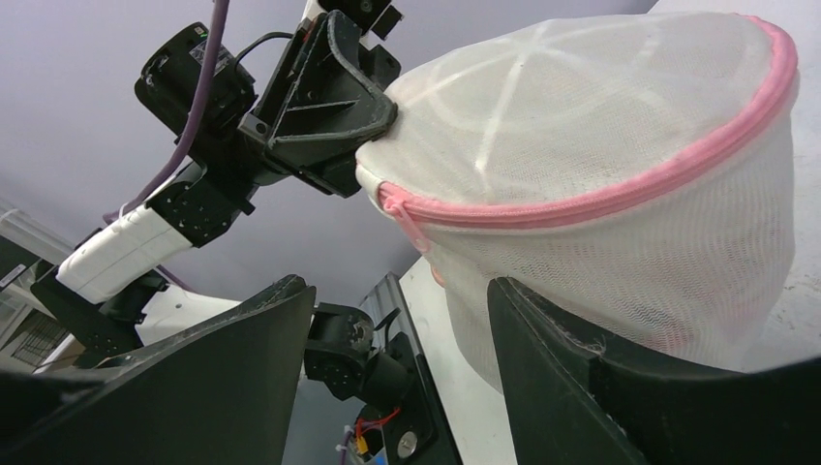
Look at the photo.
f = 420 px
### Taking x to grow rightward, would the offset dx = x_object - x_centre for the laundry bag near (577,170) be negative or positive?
Positive.

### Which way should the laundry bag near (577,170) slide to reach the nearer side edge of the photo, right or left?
Right.

